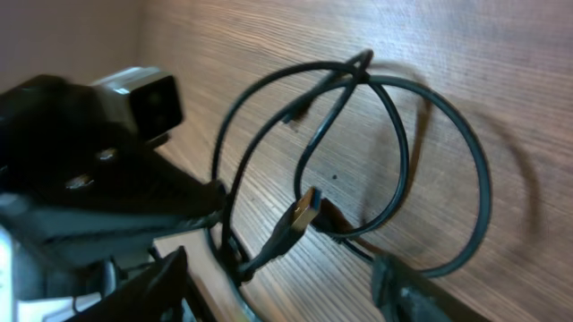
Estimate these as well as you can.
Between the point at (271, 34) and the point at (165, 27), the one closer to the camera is the point at (271, 34).
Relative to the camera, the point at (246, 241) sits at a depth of 345 mm.
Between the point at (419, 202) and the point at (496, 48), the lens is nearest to the point at (496, 48).
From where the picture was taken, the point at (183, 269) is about 92 mm away.
